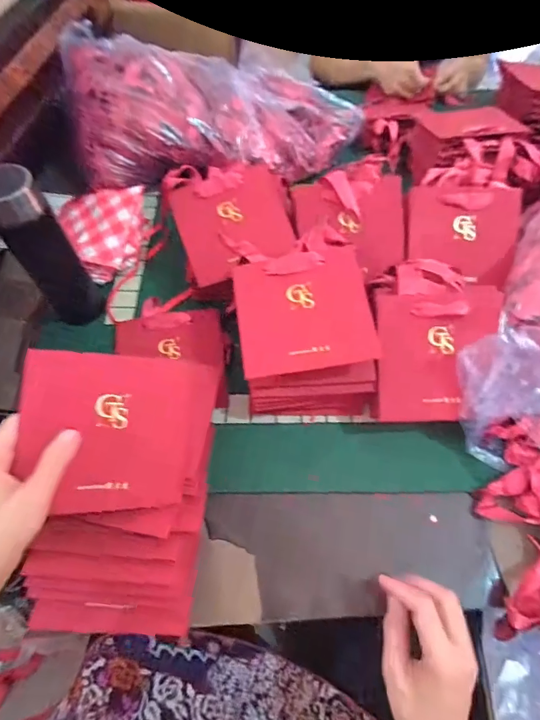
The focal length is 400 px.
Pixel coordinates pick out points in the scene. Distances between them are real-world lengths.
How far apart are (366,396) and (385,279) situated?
14.3 centimetres

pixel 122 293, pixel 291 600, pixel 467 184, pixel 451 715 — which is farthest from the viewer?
pixel 122 293

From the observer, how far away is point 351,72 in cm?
86.9

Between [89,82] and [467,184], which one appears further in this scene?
[89,82]

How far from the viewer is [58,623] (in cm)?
37.5

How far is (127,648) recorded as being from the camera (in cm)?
44.3

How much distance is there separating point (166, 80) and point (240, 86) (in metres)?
0.125

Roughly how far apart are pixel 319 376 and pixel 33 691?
33.15 inches

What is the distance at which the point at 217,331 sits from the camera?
21.20 inches

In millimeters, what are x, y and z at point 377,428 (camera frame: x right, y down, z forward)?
(130, 82, 486)

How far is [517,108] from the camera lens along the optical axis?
0.736 meters

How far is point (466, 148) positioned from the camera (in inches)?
23.33

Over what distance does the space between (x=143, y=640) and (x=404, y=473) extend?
35.3 centimetres

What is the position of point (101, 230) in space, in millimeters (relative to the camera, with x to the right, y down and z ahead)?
(-245, -189, 589)

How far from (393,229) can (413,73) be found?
49.2 centimetres

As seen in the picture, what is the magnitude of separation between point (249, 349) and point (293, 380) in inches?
2.83

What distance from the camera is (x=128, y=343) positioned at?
21.07 inches

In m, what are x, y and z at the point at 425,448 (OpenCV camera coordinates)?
(0.184, 0.105, 0.481)

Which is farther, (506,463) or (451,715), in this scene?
(506,463)

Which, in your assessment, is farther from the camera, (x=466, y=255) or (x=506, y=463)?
(x=466, y=255)

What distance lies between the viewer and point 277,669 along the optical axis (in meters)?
0.457

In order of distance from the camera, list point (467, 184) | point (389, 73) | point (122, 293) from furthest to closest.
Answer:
point (389, 73)
point (122, 293)
point (467, 184)

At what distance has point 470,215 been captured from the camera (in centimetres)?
52.3
